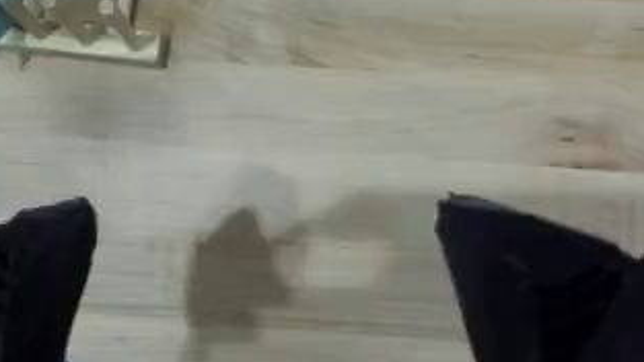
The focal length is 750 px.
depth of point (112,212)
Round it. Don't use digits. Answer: thirty-nine centimetres
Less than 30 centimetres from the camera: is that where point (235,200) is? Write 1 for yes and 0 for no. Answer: 0
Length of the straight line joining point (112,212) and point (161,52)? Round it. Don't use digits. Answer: nine centimetres
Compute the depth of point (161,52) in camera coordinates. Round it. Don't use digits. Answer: thirty-eight centimetres
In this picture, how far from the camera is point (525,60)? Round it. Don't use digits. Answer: forty centimetres
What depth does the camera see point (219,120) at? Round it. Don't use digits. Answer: thirty-nine centimetres
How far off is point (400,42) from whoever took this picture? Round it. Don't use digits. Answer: forty centimetres
